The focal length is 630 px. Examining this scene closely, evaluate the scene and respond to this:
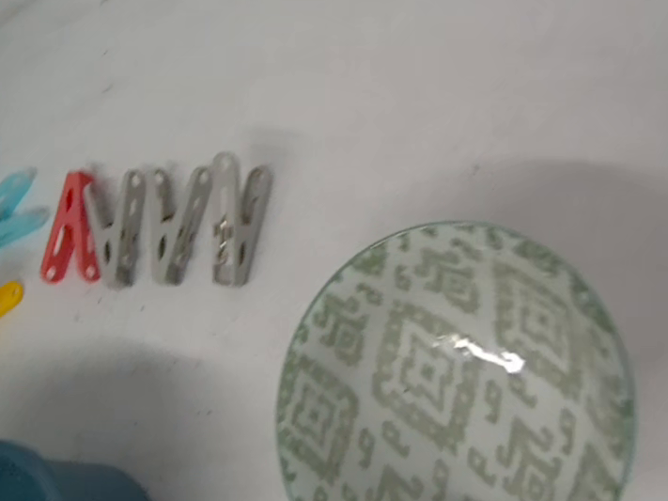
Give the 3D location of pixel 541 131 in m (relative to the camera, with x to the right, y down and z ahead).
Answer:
(0.088, -0.046, 0.263)

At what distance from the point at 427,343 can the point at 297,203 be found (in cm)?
10.0

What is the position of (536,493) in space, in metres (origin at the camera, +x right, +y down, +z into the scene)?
(0.073, 0.081, 0.209)

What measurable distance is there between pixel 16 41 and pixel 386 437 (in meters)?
0.33

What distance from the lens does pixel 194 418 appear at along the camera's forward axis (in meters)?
0.30

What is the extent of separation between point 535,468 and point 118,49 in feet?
1.02

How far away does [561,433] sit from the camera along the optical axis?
0.691ft

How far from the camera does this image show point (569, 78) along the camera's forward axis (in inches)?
10.39

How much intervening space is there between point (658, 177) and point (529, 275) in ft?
0.25

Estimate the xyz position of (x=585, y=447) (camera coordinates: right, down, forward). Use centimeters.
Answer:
(8.4, 6.2, 19.5)

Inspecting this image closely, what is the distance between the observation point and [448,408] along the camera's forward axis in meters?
0.24

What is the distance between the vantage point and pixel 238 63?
0.35 metres

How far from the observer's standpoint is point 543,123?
26.4 centimetres

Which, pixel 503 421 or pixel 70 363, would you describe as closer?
pixel 503 421

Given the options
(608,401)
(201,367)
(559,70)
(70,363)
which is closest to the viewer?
(608,401)

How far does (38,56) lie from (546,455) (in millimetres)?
363

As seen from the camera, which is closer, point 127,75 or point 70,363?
point 70,363

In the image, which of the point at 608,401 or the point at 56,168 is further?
the point at 56,168

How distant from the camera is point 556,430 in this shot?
0.696ft

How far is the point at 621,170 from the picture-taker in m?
0.24

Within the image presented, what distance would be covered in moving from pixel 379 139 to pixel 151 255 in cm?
12.3

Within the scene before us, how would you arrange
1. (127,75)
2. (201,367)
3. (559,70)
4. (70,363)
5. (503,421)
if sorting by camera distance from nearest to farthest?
(503,421)
(559,70)
(201,367)
(70,363)
(127,75)

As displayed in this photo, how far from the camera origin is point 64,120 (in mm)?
395
